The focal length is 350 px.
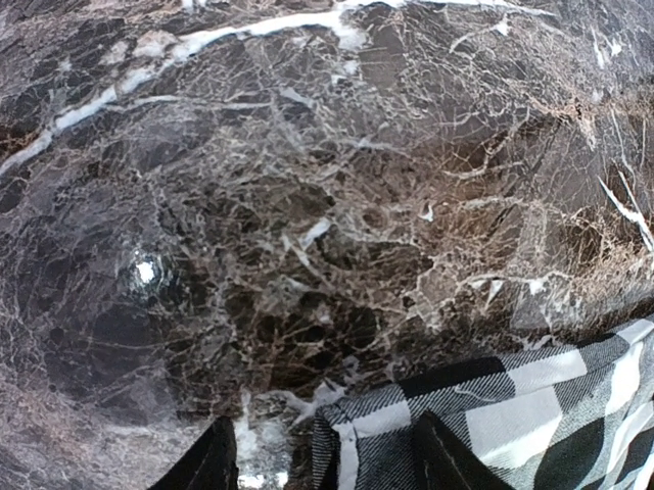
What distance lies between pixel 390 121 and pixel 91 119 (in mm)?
99

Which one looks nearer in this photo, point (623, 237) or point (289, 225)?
point (289, 225)

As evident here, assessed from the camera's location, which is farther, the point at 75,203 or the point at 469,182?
the point at 469,182

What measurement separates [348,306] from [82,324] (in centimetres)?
8.8

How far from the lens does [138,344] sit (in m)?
0.10

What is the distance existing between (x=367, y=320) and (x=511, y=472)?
0.07m

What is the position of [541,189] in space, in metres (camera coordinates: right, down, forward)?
(0.091, -0.023, 0.122)

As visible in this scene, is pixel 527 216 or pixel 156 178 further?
pixel 527 216

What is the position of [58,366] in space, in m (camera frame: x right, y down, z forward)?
(-0.089, 0.041, 0.092)

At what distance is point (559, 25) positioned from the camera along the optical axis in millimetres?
125

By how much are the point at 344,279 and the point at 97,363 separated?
8.7 centimetres

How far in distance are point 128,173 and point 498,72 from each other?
0.14m

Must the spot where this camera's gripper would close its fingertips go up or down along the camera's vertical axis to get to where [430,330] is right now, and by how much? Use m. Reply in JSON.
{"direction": "up", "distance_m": 0.025}

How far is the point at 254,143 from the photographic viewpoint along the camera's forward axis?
102 millimetres

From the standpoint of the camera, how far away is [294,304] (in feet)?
0.35

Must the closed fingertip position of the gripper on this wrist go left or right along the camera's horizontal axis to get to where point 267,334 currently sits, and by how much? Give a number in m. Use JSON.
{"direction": "left", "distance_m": 0.018}

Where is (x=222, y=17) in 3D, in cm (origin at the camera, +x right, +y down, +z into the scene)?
(-3.2, -7.7, 9.8)

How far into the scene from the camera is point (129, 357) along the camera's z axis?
0.10 metres

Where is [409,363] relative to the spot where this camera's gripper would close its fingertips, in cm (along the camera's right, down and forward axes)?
(2.9, -1.3, 2.1)

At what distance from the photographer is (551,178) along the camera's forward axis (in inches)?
4.85

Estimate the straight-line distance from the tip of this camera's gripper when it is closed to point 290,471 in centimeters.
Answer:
3.3

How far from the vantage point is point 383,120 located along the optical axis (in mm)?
109

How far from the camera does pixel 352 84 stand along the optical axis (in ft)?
0.35

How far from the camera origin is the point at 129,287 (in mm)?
97

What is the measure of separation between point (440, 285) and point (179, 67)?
0.11 meters
